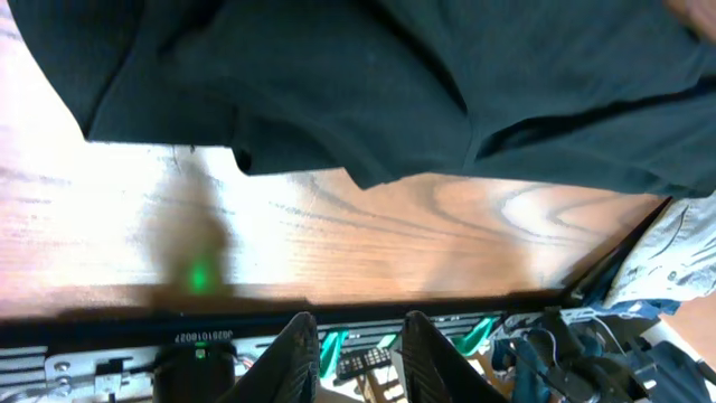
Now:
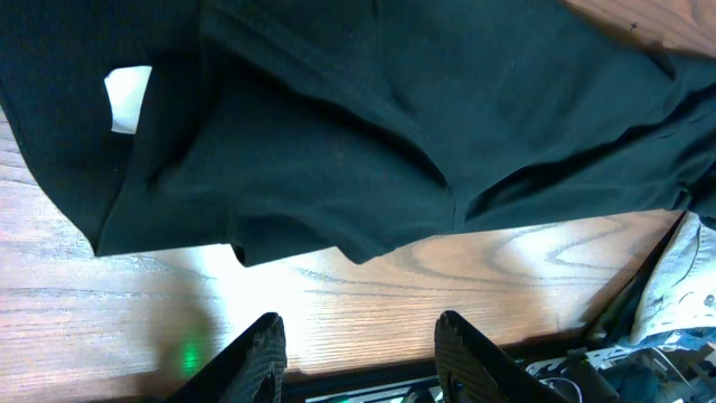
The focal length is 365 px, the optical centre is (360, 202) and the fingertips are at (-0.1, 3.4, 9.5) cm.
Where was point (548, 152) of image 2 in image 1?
[567, 101]
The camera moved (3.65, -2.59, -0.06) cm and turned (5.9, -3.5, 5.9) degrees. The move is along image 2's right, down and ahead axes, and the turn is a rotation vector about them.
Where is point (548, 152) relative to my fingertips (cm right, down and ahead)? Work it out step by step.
In image 1: (567, 101)
Lens distortion: small
Without the rotation = (567, 101) rotated by (-5.9, 3.5, -5.9) degrees = (582, 116)
Parallax in y = 116 - 152 = -36 px
Pixels from centre = 116 - 202 = -86 px
Depth = (focal length × move down - pixels from centre × move ahead) / parallax = (365 × (-2.59) - (-86) × (-0.06)) / (-36) = (-945.35 - 5.16) / (-36) = -950.51 / (-36) = 26.4 cm
Right of the camera ≈ 13.8 cm
Down from the camera ≈ -3.6 cm
Offset = (right, down, depth) - fingertips = (13.8, -3.6, 26.4) - (-0.1, 3.4, 9.5) = (13.9, -7.0, 16.9) cm
Would the fingertips close on that exact spot? no
